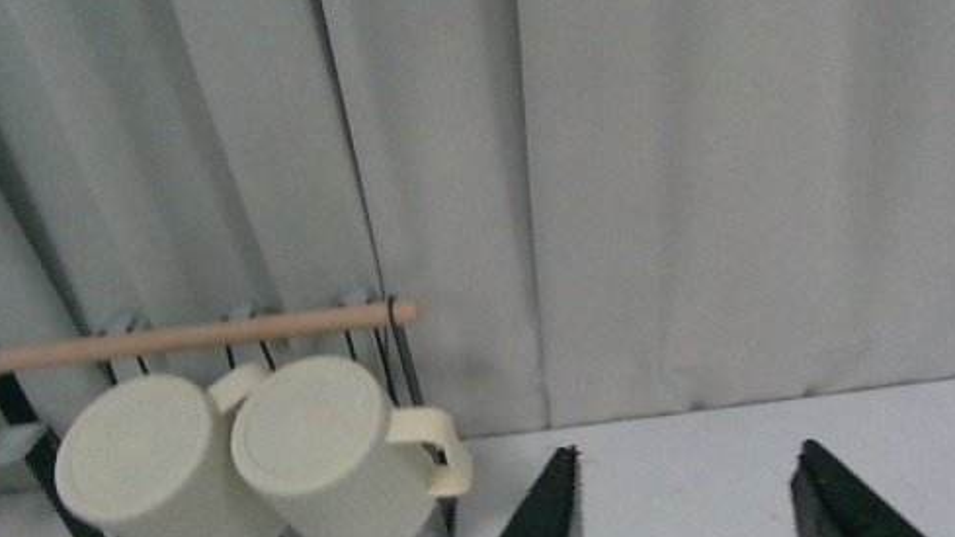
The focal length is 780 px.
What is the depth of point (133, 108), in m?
0.389
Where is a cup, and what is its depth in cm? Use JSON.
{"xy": [338, 459], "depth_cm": 34.5}
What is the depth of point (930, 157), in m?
0.430
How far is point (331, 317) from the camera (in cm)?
42.2
